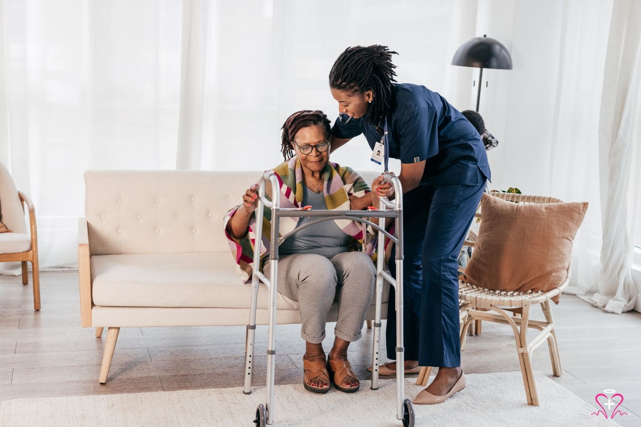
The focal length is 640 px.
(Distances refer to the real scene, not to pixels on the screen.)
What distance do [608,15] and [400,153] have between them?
2280 mm

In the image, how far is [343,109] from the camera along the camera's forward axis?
83.3 inches

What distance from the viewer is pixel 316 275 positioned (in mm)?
2246

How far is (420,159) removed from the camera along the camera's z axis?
205 centimetres

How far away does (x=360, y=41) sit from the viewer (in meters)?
4.23

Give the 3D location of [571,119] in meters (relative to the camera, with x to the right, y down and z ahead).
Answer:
(1.56, -0.59, 3.95)

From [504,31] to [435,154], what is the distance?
250cm

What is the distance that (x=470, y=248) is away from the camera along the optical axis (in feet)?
11.0

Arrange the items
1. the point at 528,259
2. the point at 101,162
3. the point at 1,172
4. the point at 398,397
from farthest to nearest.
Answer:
the point at 101,162, the point at 1,172, the point at 528,259, the point at 398,397

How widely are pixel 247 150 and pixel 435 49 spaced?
1.47m

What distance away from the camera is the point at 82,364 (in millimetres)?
2512

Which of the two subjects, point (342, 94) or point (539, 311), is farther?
point (539, 311)

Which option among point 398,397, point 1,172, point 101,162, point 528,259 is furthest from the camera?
point 101,162

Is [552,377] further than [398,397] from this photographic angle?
Yes

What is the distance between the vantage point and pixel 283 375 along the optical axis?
8.16 ft

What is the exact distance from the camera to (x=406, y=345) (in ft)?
8.25

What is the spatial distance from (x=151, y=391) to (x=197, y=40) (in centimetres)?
241

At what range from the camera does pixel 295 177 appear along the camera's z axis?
94.8 inches

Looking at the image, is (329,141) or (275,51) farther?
(275,51)

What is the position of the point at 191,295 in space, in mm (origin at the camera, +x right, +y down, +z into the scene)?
(-468, 299, 2303)

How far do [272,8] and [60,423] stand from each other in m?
2.91

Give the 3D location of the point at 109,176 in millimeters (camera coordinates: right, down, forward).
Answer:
(-892, -157, 2691)

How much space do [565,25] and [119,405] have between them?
3.39m
